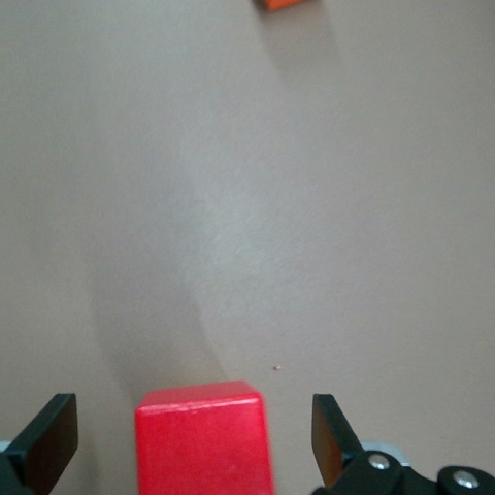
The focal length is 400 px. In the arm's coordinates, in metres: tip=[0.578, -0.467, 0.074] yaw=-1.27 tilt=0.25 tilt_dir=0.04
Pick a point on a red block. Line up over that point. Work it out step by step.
Red block: pixel (203, 438)
Where the gripper would land: (195, 403)
Offset right in the picture ≈ 0.003 m
Offset up in the picture ≈ -0.011 m
Picture right, in the arm's axes = (cos(yaw), sin(yaw)) = (cos(-1.27), sin(-1.27)) = (0.296, -0.955)
Picture up, in the arm's axes = (-sin(yaw), cos(yaw)) = (0.955, 0.296)
Move = offset right × picture right + offset up × picture up = 0.003 × (0.296, -0.955) + (-0.011) × (0.955, 0.296) = (-0.010, -0.006) m
Goal = tip + move = (0.578, -0.467) + (-0.010, -0.006) = (0.568, -0.473) m
Distance to move = √((-0.010)² + (-0.006)²) = 0.012 m
Lined up already (within 0.02 m)? 0.012 < 0.02, so yes
